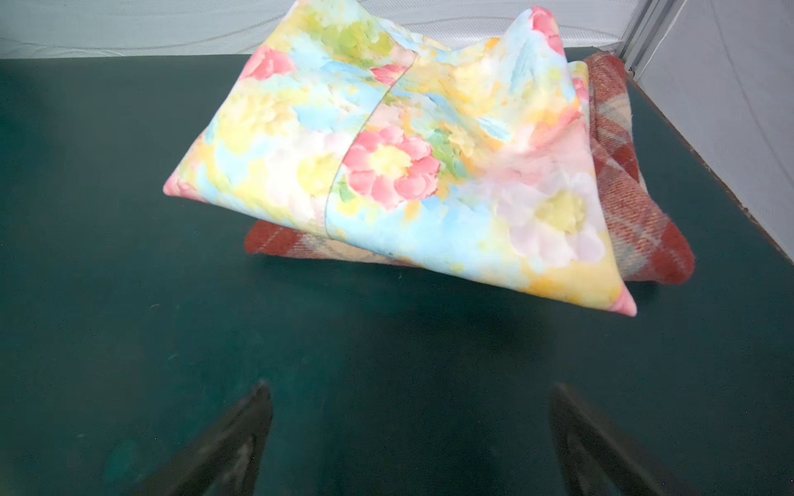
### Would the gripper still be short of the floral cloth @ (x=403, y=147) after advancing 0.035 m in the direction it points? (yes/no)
yes

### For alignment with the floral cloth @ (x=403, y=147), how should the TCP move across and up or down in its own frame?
0.001 m to the right; 0.064 m up

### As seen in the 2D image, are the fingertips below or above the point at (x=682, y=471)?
above

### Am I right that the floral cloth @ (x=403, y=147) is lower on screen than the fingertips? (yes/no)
no

